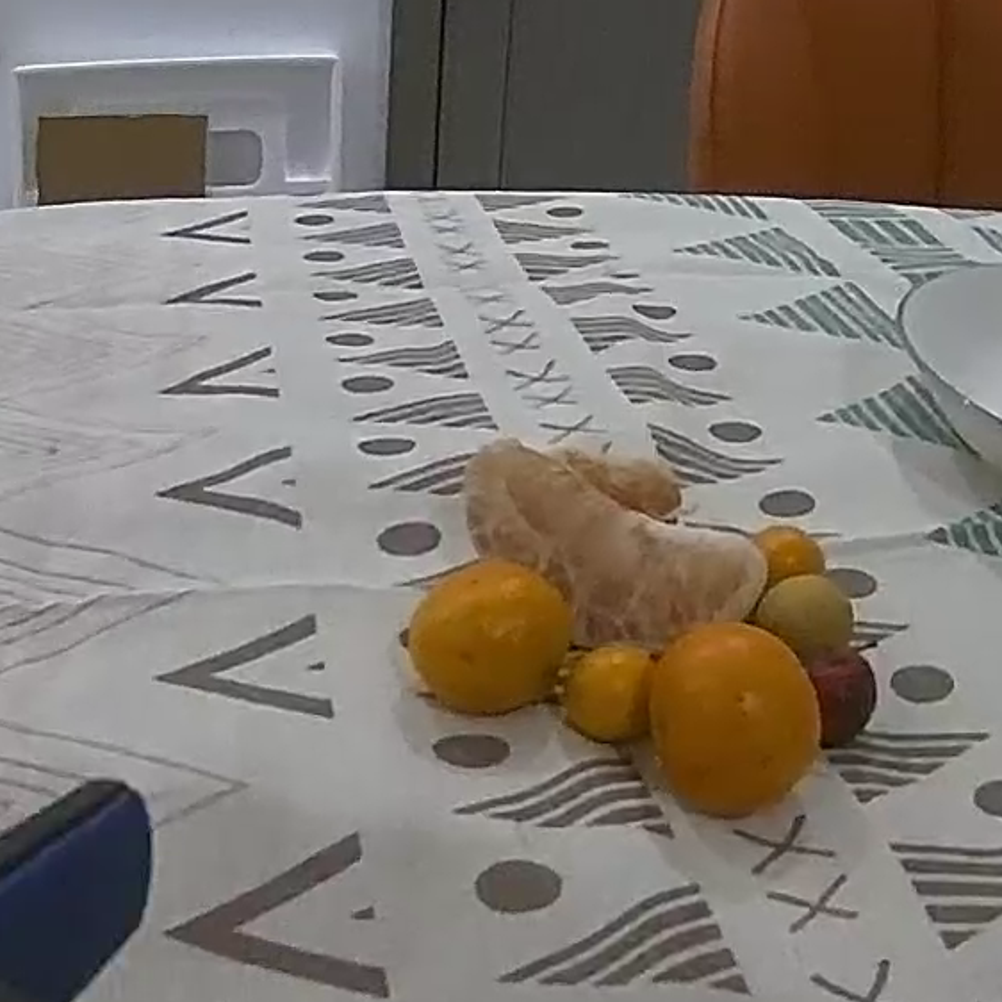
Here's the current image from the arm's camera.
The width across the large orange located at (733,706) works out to 0.039 m.
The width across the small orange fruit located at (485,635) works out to 0.040 m.
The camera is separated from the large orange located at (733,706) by 0.293 m.
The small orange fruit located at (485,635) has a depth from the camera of 0.316 m.
